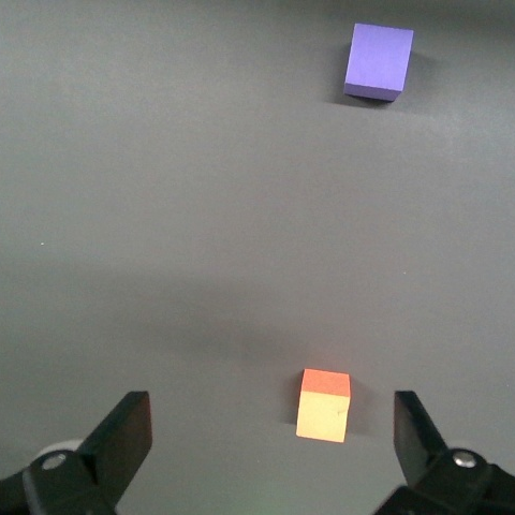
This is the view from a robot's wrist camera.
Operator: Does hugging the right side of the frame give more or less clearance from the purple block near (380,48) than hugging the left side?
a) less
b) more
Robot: a) less
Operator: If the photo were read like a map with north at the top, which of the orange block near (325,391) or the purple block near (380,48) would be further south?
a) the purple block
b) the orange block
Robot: b) the orange block
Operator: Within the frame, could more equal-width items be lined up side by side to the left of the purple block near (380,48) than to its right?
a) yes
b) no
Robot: a) yes
